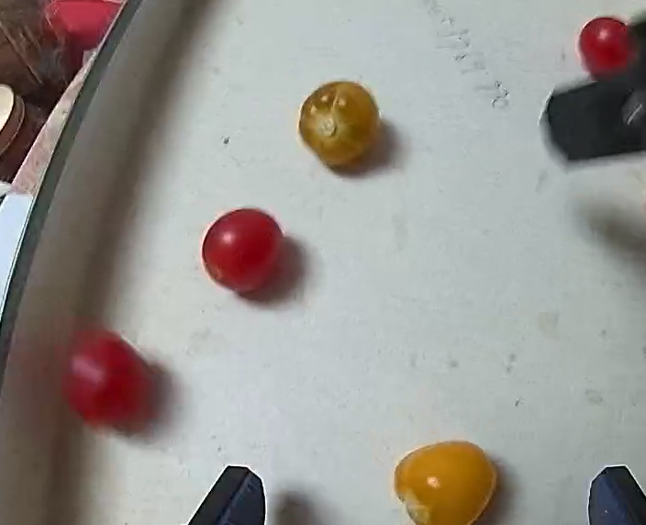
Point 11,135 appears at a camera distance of 0.390 m.
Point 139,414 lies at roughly 0.144 m from the camera.
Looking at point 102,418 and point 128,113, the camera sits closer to point 102,418.
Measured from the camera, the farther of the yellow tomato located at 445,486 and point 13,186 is point 13,186.
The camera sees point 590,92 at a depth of 0.105 m.
